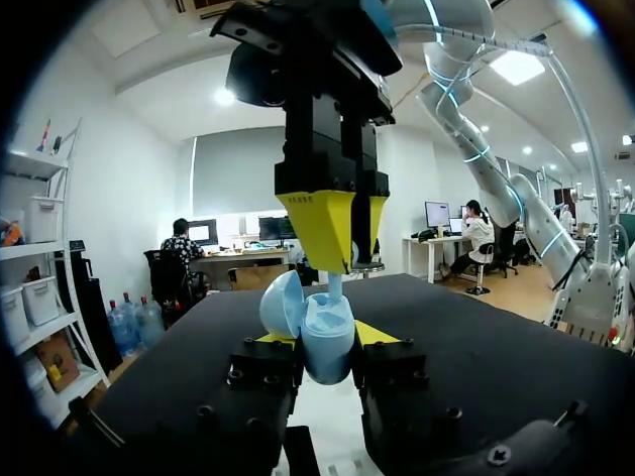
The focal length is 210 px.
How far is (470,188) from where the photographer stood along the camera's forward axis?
3087 millimetres

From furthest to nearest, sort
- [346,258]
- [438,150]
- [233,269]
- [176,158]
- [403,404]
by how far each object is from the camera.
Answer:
[438,150] > [176,158] > [233,269] > [346,258] > [403,404]

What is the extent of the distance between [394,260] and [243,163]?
252.1 centimetres

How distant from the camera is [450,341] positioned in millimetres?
248

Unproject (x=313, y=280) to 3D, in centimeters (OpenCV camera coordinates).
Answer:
(-5.0, 51.6, 252.9)

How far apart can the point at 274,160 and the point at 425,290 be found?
276.6 cm

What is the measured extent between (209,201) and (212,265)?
0.901m

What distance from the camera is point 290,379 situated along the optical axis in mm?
69

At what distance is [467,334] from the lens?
0.251 metres

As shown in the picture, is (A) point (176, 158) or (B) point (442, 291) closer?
(B) point (442, 291)

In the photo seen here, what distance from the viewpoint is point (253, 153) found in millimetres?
2770

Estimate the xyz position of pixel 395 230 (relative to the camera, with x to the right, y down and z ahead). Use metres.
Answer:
(1.081, -0.109, 2.831)

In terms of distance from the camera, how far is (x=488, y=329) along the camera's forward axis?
0.805ft

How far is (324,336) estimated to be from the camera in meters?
0.086

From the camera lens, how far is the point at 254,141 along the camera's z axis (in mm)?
2767

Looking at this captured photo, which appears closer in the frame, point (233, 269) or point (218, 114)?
point (233, 269)

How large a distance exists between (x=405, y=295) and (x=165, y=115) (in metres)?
2.991

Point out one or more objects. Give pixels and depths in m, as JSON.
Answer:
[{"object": "case", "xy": [330, 344], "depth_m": 0.085}, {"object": "light blue earbud", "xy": [336, 285], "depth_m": 0.100}]
